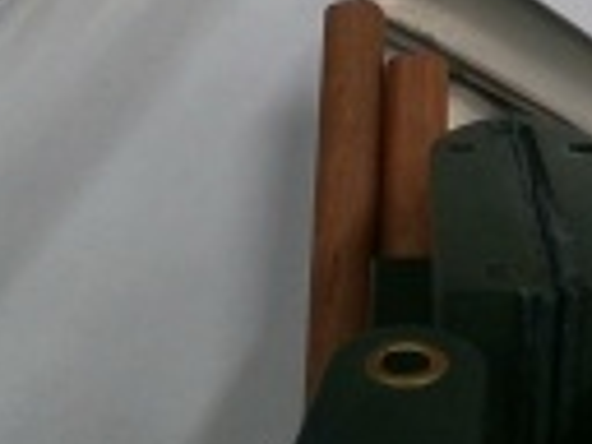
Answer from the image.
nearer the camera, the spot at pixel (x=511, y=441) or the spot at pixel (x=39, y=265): the spot at pixel (x=511, y=441)
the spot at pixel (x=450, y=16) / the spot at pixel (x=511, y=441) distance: 7.7 cm
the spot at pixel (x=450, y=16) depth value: 13.8 cm
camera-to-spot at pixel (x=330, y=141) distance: 9.9 cm
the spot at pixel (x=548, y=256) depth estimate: 7.7 cm
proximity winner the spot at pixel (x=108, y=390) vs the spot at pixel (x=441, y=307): the spot at pixel (x=441, y=307)
